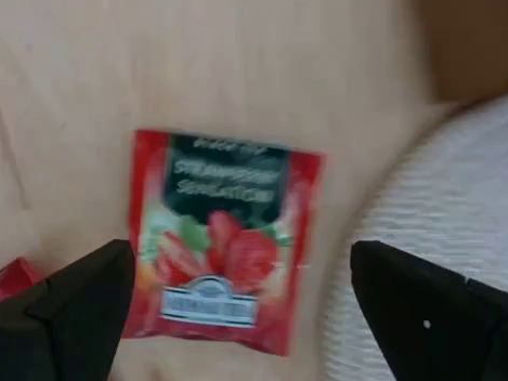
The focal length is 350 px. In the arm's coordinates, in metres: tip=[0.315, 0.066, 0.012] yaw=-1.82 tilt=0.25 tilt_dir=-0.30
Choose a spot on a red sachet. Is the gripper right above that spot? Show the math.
Red sachet: pixel (223, 235)
Spot straight below the gripper: (238, 236)
Gap right in the image ≈ -0.005 m
Gap up in the image ≈ 0.000 m
Image right, in the arm's axes = (cos(yaw), sin(yaw)) = (cos(-1.82), sin(-1.82)) = (-0.247, -0.969)
Image up, in the arm's axes = (-sin(yaw), cos(yaw)) = (0.969, -0.247)
Move = gap right × image right + gap up × image up = -0.005 × (-0.247, -0.969) + 0.000 × (0.969, -0.247) = (0.001, 0.005) m
Goal = tip + move = (0.315, 0.066) + (0.001, 0.005) = (0.316, 0.071) m
Distance to move = √(0.001² + 0.005²) = 0.005 m
Lined up (within 0.02 m)? 0.005 < 0.02, so yes
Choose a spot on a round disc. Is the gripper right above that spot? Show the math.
Round disc: pixel (466, 197)
Spot straight below the gripper: (238, 236)
Gap right in the image ≈ 0.083 m
Gap up in the image ≈ 0.013 m
Image right, in the arm's axes = (cos(yaw), sin(yaw)) = (cos(-1.82), sin(-1.82)) = (-0.247, -0.969)
Image up, in the arm's axes = (-sin(yaw), cos(yaw)) = (0.969, -0.247)
Move = gap right × image right + gap up × image up = 0.083 × (-0.247, -0.969) + 0.013 × (0.969, -0.247) = (-0.008, -0.084) m
Goal = tip + move = (0.315, 0.066) + (-0.008, -0.084) = (0.307, -0.018) m
Distance to move = √((-0.008)² + (-0.084)²) = 0.084 m
Lined up (within 0.02 m)? 0.084 ≥ 0.02, so no
